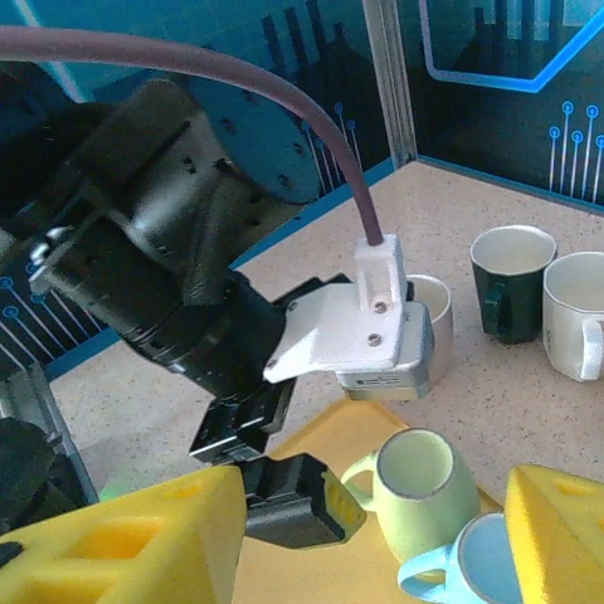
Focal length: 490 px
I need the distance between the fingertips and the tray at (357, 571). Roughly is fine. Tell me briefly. Estimated at 14in.
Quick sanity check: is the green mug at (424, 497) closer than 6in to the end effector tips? no
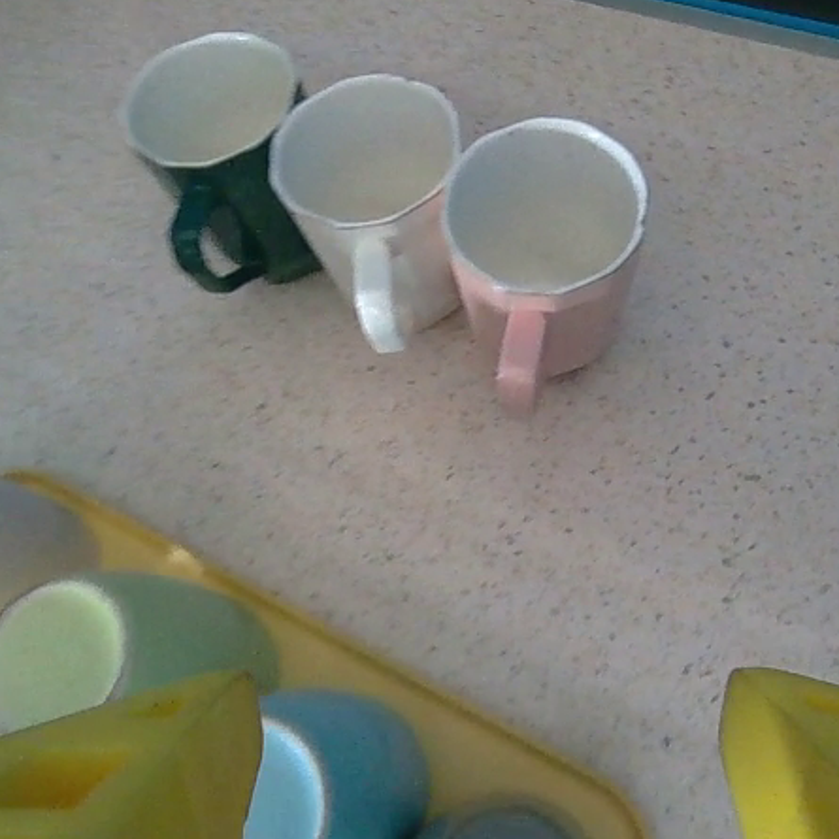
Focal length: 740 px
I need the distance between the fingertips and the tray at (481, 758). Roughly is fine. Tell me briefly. Estimated at 10in.
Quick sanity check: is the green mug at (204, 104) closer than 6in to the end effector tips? no
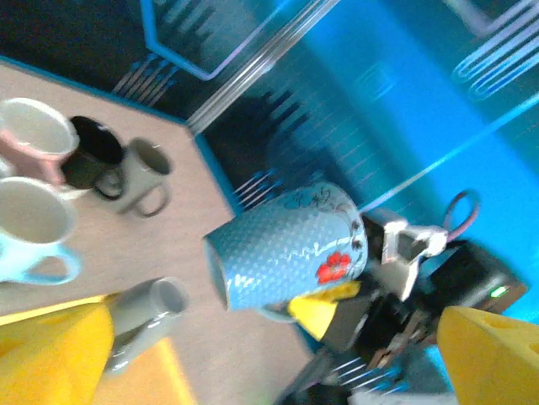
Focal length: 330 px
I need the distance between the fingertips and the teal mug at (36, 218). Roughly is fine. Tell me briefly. Estimated at 14in.
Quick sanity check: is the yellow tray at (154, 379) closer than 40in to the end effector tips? yes
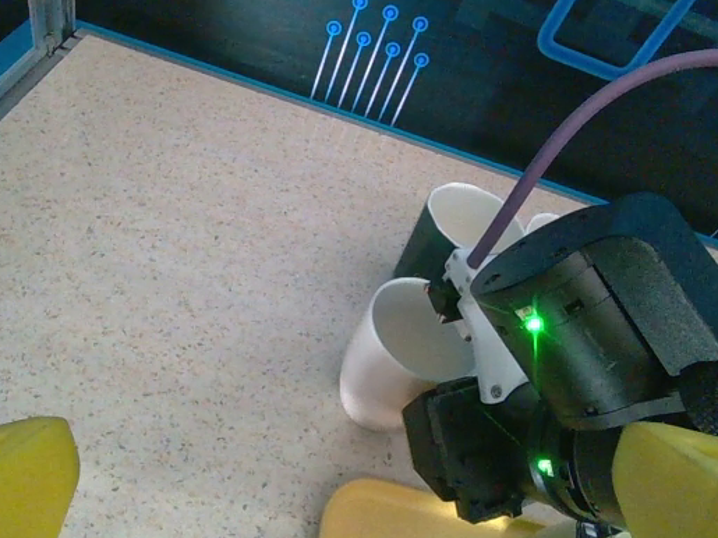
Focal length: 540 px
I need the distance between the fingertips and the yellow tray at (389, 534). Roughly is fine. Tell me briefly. Estimated at 12in.
